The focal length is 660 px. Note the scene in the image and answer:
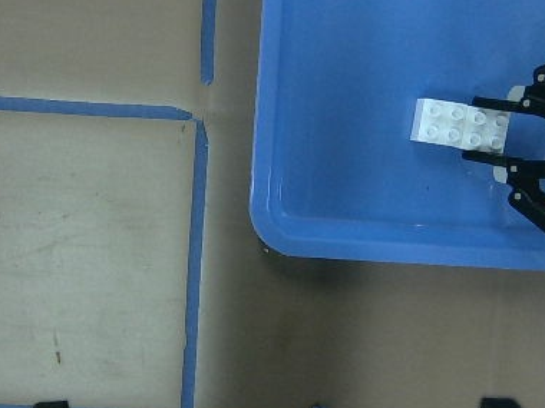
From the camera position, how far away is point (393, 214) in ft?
1.698

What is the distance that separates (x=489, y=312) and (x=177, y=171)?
0.874 feet

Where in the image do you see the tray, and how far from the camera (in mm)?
(258, 109), 466 mm

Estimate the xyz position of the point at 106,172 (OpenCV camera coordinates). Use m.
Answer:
(-0.125, -0.024, 0.494)

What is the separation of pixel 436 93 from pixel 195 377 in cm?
28.5

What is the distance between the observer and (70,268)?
0.502 meters

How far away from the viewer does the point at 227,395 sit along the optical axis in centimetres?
52.6

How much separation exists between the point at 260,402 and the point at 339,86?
0.253 m

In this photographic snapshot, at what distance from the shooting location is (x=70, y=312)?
0.507m

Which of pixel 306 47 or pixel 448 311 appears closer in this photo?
pixel 306 47

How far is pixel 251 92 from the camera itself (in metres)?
0.495

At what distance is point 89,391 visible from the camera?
51.6 centimetres

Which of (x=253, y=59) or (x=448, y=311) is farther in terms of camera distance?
(x=448, y=311)

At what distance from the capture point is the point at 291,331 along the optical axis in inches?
20.62

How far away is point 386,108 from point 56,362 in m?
0.320

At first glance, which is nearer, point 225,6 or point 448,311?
point 225,6

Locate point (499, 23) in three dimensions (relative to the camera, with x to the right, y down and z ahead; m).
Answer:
(0.170, -0.136, 0.504)

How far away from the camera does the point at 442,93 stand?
0.508 metres
